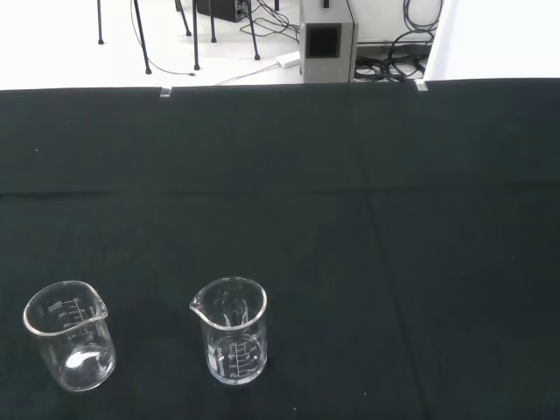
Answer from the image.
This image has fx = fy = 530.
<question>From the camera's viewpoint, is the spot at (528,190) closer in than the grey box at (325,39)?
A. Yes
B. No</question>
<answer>A</answer>
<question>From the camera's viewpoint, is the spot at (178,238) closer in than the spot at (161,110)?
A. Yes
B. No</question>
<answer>A</answer>
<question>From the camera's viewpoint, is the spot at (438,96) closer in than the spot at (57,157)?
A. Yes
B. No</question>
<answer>B</answer>
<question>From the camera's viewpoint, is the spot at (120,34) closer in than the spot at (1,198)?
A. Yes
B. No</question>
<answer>B</answer>
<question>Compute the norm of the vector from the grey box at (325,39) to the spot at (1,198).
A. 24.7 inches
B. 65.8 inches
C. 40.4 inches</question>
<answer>B</answer>
